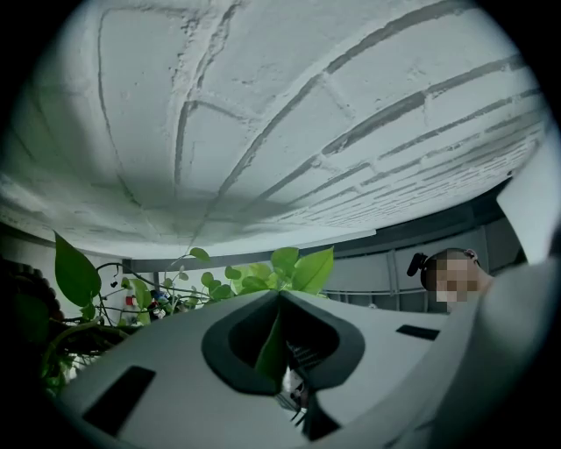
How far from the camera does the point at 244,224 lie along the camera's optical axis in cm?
39.9

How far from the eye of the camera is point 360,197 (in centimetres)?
29.8

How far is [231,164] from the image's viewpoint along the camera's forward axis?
13.7cm

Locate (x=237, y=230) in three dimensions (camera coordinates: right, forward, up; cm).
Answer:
(-14.2, 44.8, -2.4)

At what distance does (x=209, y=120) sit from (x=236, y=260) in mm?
2709

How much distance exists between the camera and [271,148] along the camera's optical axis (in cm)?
12.4

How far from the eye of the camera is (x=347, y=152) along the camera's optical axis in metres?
0.137

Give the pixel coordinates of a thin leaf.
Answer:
(270, 348)

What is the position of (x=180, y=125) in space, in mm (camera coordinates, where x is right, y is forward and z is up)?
(-78, 76, 77)

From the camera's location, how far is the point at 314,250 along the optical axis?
291.8 cm

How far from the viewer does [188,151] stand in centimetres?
10.3

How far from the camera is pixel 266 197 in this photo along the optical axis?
23.5 centimetres

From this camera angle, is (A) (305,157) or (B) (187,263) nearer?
(A) (305,157)

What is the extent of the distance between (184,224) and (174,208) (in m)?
0.113

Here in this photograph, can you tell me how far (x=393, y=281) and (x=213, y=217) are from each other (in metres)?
2.285

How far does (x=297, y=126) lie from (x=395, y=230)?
250.5 cm

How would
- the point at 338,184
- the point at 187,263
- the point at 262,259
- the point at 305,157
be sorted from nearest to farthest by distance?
the point at 305,157
the point at 338,184
the point at 187,263
the point at 262,259

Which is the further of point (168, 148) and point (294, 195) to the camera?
point (294, 195)
